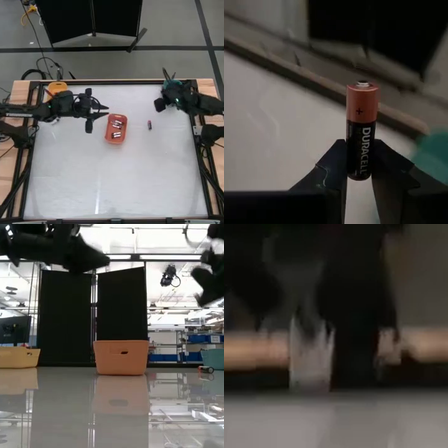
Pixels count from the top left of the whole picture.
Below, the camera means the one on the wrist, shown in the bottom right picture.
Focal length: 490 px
which nearer the surface at (439, 271) or the surface at (241, 359): The surface at (241, 359)
measured depth of the surface at (406, 406): 0.587 m
estimated depth of the surface at (413, 438): 0.530 m
the surface at (367, 433) camera distance: 0.537 m
farther from lens, the surface at (438, 291) or the surface at (264, 385): The surface at (438, 291)
Distance (the surface at (406, 406), the surface at (241, 359)): 0.237 m
